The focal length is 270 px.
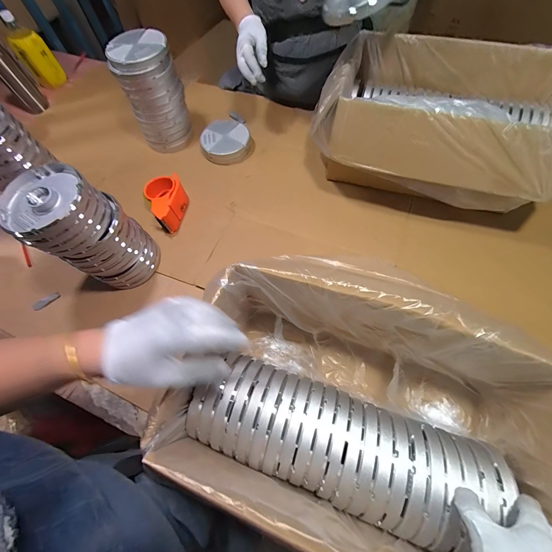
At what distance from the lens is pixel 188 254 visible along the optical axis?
634mm

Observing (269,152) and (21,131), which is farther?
(269,152)

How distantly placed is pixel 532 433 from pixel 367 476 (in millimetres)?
212

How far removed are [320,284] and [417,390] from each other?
0.956 ft

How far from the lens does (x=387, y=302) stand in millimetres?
344

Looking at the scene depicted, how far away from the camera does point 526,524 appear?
0.265 m

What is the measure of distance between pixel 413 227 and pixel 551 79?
397mm

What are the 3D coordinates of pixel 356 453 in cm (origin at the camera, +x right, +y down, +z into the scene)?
(10.5, 23.0, 35.2)

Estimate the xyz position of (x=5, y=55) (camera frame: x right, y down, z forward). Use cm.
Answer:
(-70.9, -57.8, 71.3)

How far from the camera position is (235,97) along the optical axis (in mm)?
868

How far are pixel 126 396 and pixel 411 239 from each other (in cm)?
68.0

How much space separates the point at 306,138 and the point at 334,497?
781mm

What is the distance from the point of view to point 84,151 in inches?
32.85

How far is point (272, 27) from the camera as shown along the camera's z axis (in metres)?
0.692

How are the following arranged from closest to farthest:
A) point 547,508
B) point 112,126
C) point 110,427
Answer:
1. point 547,508
2. point 110,427
3. point 112,126

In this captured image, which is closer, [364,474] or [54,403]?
[364,474]

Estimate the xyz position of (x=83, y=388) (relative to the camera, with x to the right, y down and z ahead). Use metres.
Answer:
(-0.373, 0.219, 0.528)

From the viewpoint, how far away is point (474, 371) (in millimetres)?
402

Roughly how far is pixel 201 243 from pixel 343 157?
364mm

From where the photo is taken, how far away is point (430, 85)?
0.650m

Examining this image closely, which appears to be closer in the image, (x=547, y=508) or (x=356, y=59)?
(x=547, y=508)

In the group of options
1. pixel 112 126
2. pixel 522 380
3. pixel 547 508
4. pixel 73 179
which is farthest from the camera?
pixel 112 126

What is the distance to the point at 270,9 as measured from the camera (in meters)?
0.655
